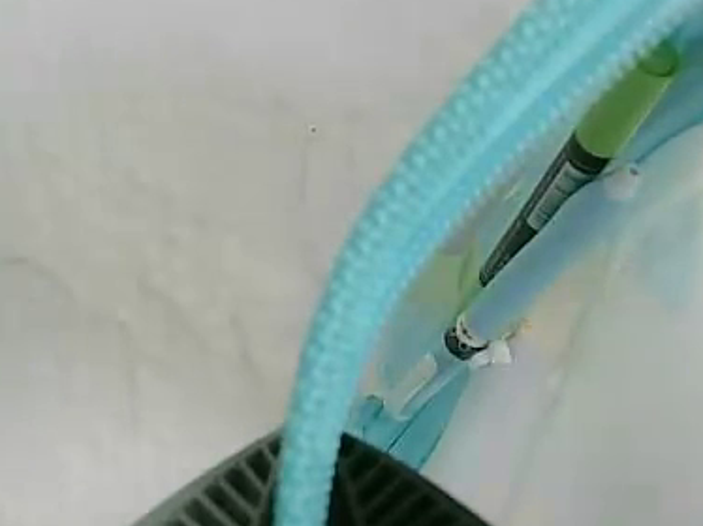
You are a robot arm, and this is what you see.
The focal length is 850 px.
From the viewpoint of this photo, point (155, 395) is 29.3 centimetres away.
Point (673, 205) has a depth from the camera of 28.9 centimetres.
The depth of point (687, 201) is 28.9 centimetres.
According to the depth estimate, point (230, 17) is 30.5 centimetres from the camera.
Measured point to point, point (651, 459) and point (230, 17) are 21.1 centimetres apart.
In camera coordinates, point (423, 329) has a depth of 28.7 centimetres.
